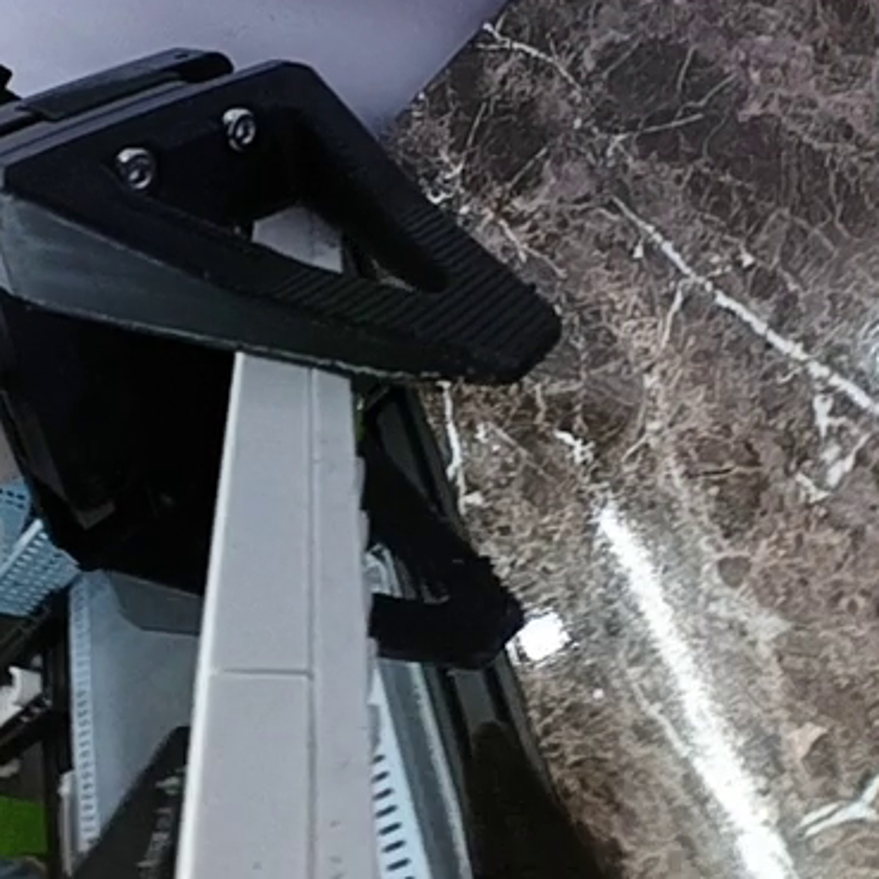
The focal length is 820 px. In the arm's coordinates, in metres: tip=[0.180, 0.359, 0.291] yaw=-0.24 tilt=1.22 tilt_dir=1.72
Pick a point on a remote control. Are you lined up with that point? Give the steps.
Remote control: pixel (275, 587)
Going straight down, the gripper lands at: (851, 756)
Offset right in the image ≈ 0.017 m, ignoring height (the point only appears left of the landing spot because of the viewpoint)
Offset up in the image ≈ 0.014 m
Image right, in the arm's axes = (cos(yaw), sin(yaw)) = (cos(-0.24), sin(-0.24)) = (0.971, -0.238)
Image up, in the arm's axes = (-sin(yaw), cos(yaw)) = (0.238, 0.971)
Move = offset right × image right + offset up × image up = 0.017 × (0.971, -0.238) + 0.014 × (0.238, 0.971) = (0.020, 0.010) m
Target = tip + move = (0.180, 0.359) + (0.020, 0.010) = (0.200, 0.369) m
Length of the move = √(0.020² + 0.010²) = 0.022 m
Lined up (within 0.02 m)? 0.022 ≥ 0.02, so no
